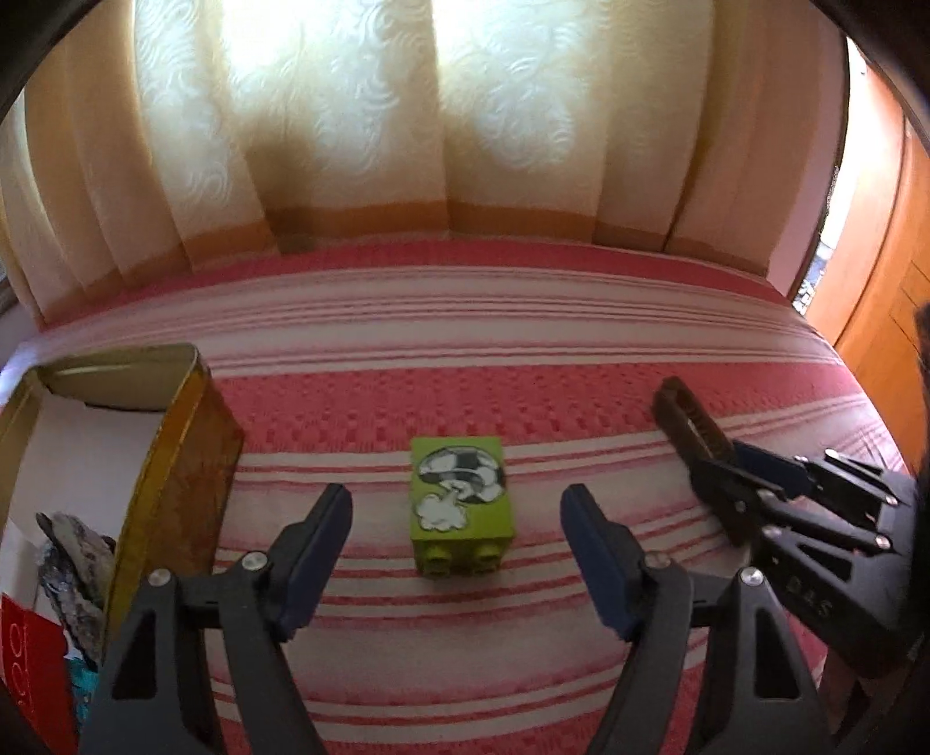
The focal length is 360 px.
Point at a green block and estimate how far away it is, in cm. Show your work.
Location: (460, 512)
Edges: (411, 507), (510, 505)
Size in pixels = sqrt((510 - 411)**2 + (507 - 505)**2) = 99 px
Physical size ~ 3.0 cm
Depth = focal length * physical size / size in pixels = 360 * 3.0 / 99 = 10.9 cm
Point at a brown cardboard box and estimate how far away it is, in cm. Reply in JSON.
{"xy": [175, 509], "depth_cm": 9.0}
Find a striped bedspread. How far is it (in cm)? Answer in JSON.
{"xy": [337, 355], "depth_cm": 19.2}
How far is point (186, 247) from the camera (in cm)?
23.9
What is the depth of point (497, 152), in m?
0.248
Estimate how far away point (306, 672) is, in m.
0.086
